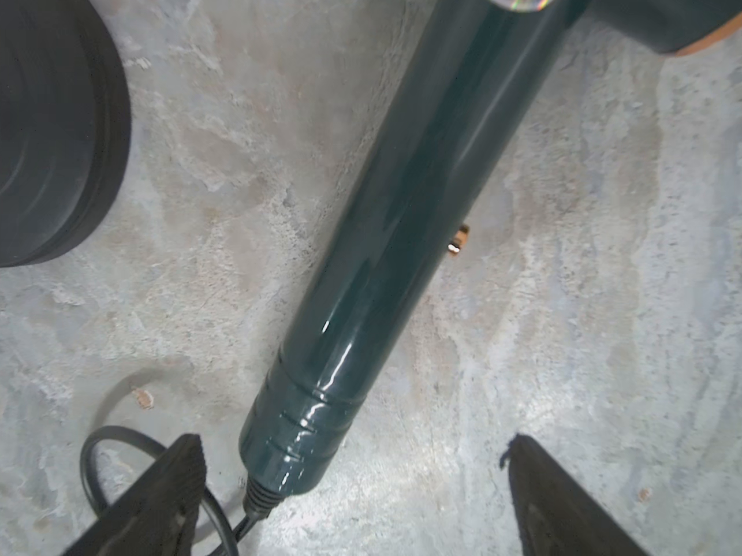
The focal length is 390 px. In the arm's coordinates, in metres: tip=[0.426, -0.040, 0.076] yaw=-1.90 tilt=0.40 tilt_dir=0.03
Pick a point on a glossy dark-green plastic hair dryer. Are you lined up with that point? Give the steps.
Glossy dark-green plastic hair dryer: at (392, 223)
Going straight down, the gripper lands at: (368, 393)
Error right in the image ~ 0.007 m
Error up in the image ~ 0.051 m
Image right, in the arm's axes = (cos(yaw), sin(yaw)) = (cos(-1.90), sin(-1.90)) = (-0.323, -0.946)
Image up, in the arm's axes = (-sin(yaw), cos(yaw)) = (0.946, -0.323)
Move = error right * image right + error up * image up = 0.007 * (-0.323, -0.946) + 0.051 * (0.946, -0.323) = (0.046, -0.023) m
Target = tip + move = (0.426, -0.040) + (0.046, -0.023) = (0.472, -0.063) m
Distance to move = sqrt(0.046**2 + (-0.023)**2) = 0.051 m
Lined up (within 0.02 m)? 0.051 >= 0.02, so no
